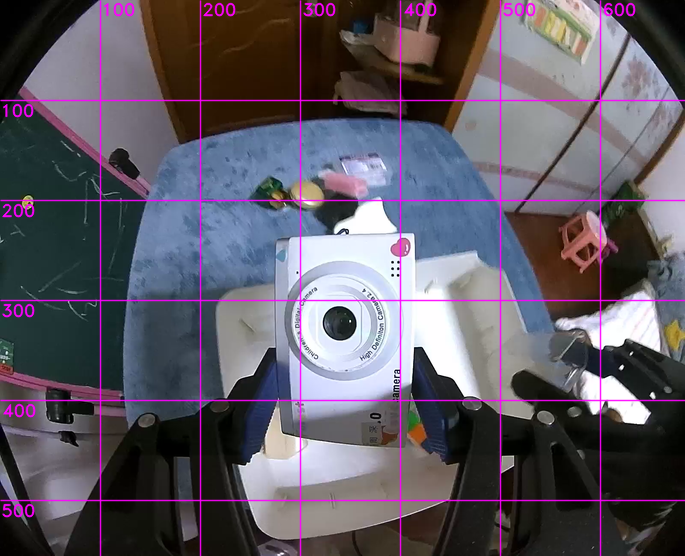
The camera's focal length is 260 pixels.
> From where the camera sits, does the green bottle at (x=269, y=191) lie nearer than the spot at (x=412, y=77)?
yes
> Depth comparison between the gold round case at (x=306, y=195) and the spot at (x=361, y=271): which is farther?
the gold round case at (x=306, y=195)
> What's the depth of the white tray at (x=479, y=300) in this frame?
30.7 cm
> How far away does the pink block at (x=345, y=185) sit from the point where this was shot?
33.7 cm
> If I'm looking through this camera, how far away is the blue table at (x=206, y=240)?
34.3 cm
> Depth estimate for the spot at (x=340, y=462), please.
24.5 cm
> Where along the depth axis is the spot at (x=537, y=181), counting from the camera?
106.9 cm
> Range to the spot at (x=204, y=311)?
30.2 cm
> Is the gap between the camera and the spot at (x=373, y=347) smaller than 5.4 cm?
no
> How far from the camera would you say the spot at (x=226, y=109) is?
107.0 cm
